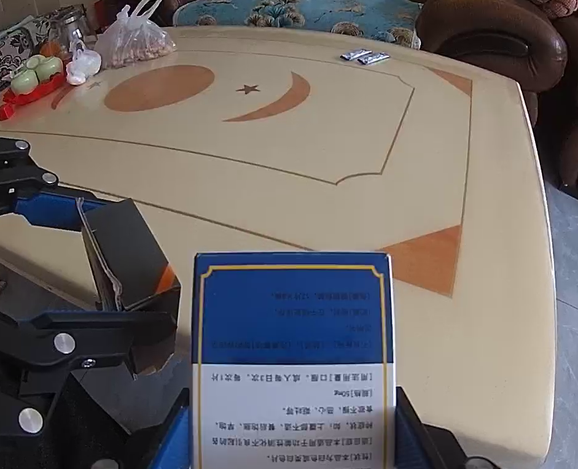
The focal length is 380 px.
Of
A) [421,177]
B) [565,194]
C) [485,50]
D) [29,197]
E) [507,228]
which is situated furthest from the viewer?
[565,194]

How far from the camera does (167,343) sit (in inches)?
5.62

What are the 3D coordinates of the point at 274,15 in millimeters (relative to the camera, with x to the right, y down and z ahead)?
(-52, -796, 1191)

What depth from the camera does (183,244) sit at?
354 millimetres

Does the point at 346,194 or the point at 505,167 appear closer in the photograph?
the point at 346,194

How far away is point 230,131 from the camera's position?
0.49 meters

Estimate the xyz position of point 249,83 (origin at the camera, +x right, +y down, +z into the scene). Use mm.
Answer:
(-66, -257, 601)

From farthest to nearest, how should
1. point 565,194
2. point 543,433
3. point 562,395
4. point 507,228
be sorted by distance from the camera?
point 565,194 > point 562,395 > point 507,228 > point 543,433

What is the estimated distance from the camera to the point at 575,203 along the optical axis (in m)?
1.13

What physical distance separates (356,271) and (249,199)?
0.965ft

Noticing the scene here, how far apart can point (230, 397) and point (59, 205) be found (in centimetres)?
11.0

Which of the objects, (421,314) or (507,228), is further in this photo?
(507,228)

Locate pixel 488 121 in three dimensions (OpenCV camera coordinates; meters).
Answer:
(0.317, -0.196, 0.535)

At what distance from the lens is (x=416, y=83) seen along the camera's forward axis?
0.61 m

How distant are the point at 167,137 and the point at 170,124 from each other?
0.128 feet

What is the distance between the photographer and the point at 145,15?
683 mm

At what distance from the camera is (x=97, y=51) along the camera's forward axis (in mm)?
725

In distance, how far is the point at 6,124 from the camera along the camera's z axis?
2.033ft

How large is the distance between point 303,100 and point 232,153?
0.17m

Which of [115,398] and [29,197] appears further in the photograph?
[115,398]

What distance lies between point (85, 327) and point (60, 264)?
29.3 cm

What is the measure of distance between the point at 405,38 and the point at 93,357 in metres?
1.24

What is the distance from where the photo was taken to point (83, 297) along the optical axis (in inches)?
12.90
